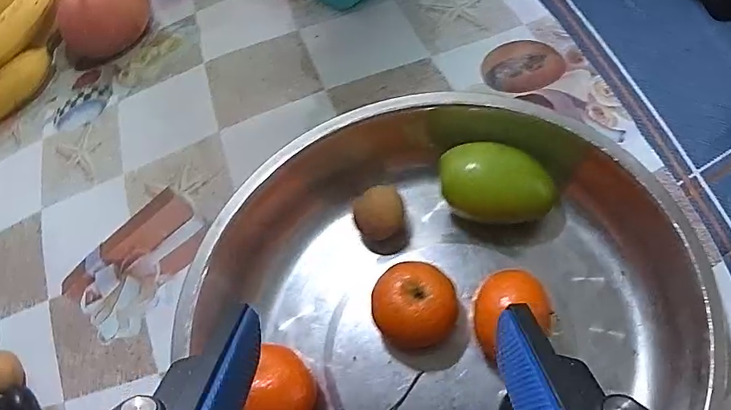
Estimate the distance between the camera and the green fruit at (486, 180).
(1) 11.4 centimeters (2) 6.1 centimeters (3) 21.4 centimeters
3
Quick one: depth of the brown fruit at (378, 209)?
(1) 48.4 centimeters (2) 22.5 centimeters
2
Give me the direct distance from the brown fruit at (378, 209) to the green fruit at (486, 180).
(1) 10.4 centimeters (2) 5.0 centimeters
2
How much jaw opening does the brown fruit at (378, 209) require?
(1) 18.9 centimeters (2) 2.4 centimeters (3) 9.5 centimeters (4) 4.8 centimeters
2
